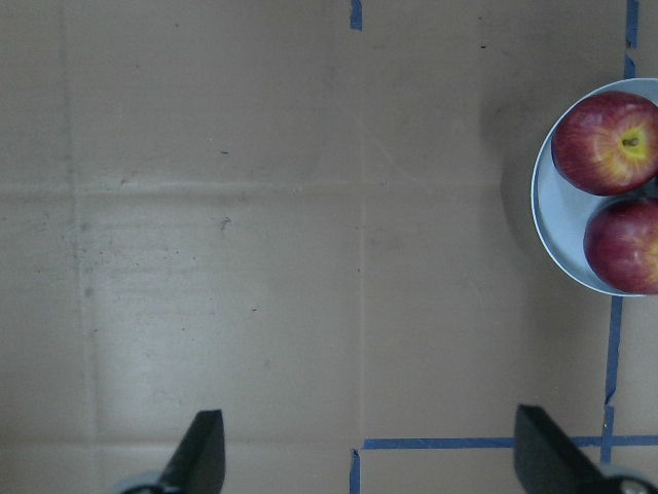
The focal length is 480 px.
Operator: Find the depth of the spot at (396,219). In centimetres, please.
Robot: That's 42.3 cm.
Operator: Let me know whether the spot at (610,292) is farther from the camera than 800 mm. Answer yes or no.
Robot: no
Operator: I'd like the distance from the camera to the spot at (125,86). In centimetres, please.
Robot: I'd estimate 40.8 cm.
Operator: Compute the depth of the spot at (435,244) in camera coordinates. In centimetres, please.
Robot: I'd estimate 42.6 cm.
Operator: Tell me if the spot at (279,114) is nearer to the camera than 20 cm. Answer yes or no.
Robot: no
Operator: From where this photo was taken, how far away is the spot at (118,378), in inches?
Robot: 17.2 in, roughly.
